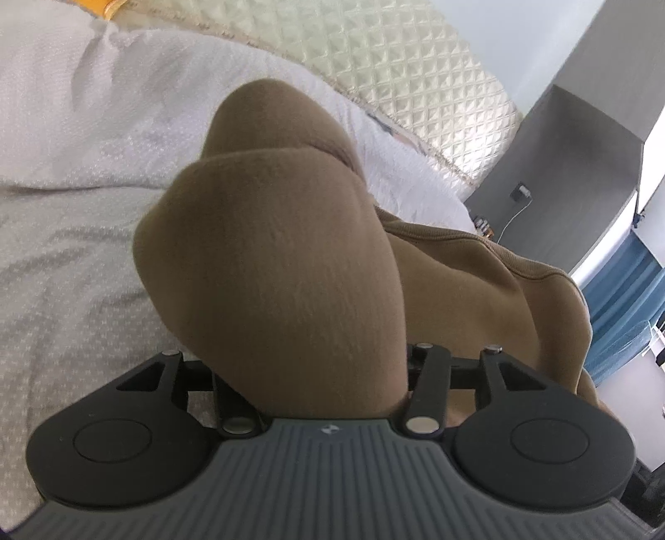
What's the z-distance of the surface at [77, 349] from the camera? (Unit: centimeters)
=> Roughly 10.3 centimeters from the viewpoint.
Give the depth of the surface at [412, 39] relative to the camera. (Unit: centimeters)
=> Somewhere near 64.0 centimeters.
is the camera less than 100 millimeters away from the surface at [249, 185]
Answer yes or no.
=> yes
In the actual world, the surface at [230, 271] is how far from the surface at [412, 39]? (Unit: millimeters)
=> ~850 millimeters
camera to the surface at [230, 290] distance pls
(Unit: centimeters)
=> Roughly 6.3 centimeters.
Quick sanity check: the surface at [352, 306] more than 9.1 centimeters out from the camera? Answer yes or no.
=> no
